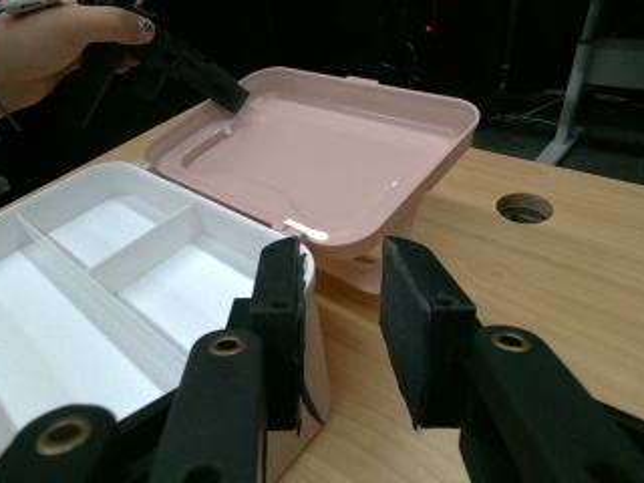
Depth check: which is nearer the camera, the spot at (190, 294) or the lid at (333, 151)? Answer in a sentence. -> The nearer one is the spot at (190, 294).
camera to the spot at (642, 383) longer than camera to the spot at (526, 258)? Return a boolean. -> false
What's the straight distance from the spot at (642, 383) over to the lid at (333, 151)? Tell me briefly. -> approx 25.9 centimetres
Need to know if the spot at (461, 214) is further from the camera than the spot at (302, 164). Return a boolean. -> true
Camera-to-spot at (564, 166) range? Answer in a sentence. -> I'd estimate 159.2 centimetres.
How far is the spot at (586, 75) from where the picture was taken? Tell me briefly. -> Depth: 148.2 centimetres.
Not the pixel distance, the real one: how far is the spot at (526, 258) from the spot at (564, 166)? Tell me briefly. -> Roughly 142.8 centimetres in a straight line.
